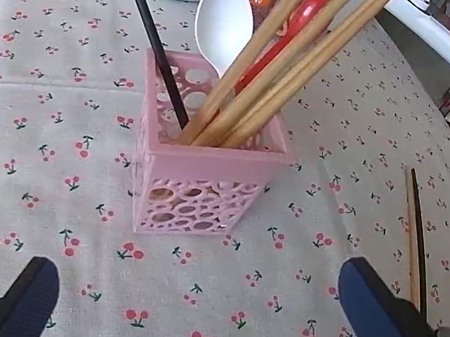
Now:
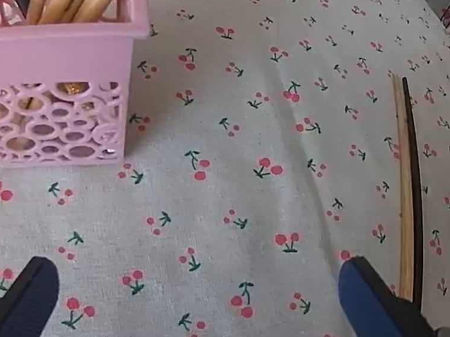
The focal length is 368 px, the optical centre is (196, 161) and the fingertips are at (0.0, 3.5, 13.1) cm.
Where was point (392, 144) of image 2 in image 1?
[403, 222]
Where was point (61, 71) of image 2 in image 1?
[229, 176]
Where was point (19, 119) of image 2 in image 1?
[177, 201]
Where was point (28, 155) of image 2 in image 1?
[161, 225]
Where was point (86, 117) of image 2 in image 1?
[222, 204]
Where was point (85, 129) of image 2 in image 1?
[216, 211]
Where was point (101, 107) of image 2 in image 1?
[238, 198]
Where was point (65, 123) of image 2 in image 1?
[206, 206]
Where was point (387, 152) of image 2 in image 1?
[400, 228]
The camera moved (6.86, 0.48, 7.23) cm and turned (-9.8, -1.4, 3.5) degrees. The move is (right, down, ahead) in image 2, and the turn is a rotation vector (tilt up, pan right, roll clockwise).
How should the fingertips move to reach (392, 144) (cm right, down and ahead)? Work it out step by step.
Same point in image 1: (403, 222)
Lens distortion: too large to triangulate
Depth by eye: about 24.3 cm
Right of the camera: about 14.4 cm
Down from the camera: about -1.2 cm
Offset = (right, down, depth) - fingertips = (14.4, -1.2, 24.3) - (0.0, 3.5, 13.1) = (14.4, -4.7, 11.2) cm
Between the fingers? no
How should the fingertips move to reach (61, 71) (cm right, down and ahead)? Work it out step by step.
Same point in image 1: (229, 176)
Lens distortion: large, but it has little effect on this depth
Without the rotation = (229, 176) rotated by (9.8, 1.4, -3.5) degrees = (237, 110)
Shift in x = 237 - 61 = 176 px
Pixels from centre = 237 - 196 = 41 px
Depth = (focal length * move right - pixels from centre * move ahead) / shift = (368 * 6.86 - 41 * 7.23) / 176 = (2524.48 - 296.43) / 176 = 2228.05 / 176 = 12.7 cm
Right of the camera: about -5.0 cm
Down from the camera: about -3.3 cm
Offset = (right, down, depth) - fingertips = (-5.0, -3.3, 12.7) - (0.0, 3.5, 13.1) = (-5.0, -6.8, -0.4) cm
Between the fingers? no
